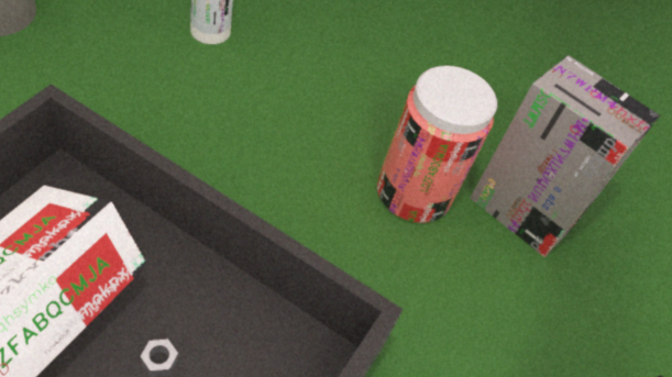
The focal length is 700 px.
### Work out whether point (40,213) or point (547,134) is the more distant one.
point (547,134)

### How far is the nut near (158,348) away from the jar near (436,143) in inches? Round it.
11 inches

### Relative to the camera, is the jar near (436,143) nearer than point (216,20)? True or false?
true

